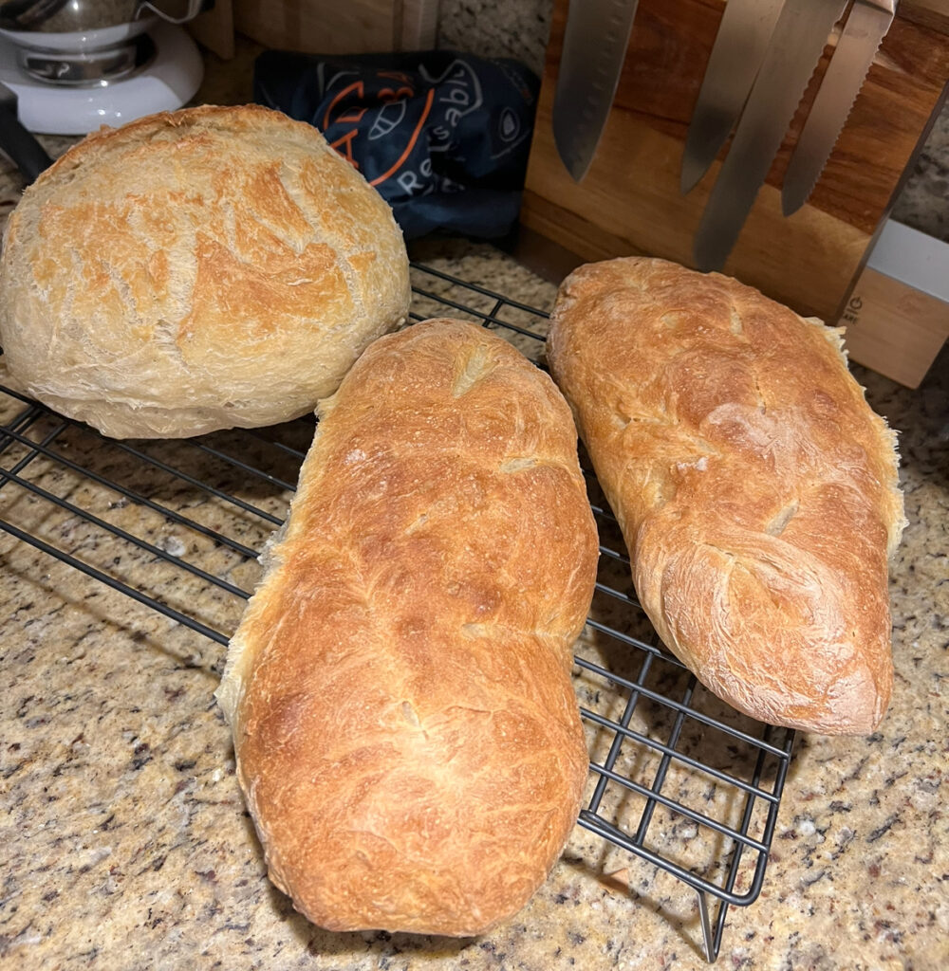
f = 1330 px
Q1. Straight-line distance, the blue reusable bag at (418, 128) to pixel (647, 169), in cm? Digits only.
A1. 14.3

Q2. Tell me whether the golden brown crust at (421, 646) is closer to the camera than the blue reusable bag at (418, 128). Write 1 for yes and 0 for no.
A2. 1

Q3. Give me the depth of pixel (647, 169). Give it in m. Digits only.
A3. 0.775

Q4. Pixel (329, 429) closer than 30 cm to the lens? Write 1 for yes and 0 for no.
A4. 0

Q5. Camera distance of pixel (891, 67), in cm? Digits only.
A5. 68.4

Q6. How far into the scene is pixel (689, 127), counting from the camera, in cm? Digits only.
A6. 73.9

